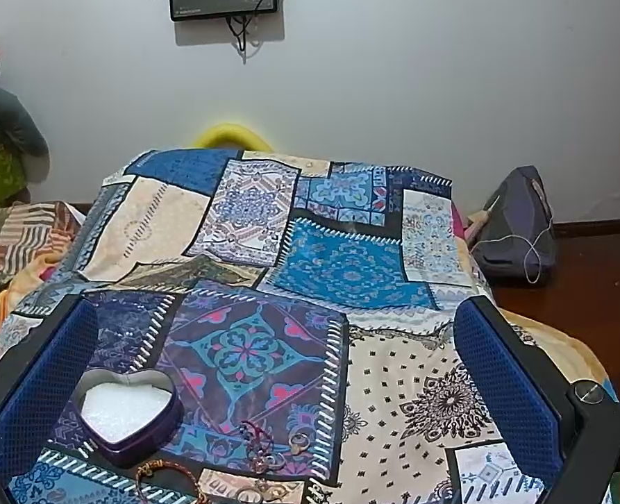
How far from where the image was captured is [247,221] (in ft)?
2.725

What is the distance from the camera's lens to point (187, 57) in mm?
1462

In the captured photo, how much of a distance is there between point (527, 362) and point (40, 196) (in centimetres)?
217.0

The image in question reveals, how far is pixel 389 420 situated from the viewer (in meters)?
0.392

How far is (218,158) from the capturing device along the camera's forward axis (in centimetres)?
96.3

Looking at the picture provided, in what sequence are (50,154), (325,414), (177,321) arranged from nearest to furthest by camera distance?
(325,414)
(177,321)
(50,154)

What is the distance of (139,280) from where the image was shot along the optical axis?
62.6cm

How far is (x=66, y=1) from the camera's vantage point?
52.33 inches

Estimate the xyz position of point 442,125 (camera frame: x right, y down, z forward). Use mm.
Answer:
(526, -477, 1569)

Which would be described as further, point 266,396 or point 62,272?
point 62,272

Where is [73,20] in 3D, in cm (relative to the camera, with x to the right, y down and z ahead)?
(-96.9, -92.3, 137.3)

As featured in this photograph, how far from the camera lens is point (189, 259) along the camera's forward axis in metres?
0.718

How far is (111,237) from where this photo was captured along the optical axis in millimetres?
734

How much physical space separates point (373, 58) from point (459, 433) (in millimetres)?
1413

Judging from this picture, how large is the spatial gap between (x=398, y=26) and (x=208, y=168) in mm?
954

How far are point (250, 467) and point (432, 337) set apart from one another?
10.25 inches

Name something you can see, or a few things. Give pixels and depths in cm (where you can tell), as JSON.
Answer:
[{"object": "tin", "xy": [128, 416], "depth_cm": 34.3}, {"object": "rings", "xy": [280, 458]}, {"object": "bracelet", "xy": [168, 490]}]

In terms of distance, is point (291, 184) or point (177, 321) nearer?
point (177, 321)
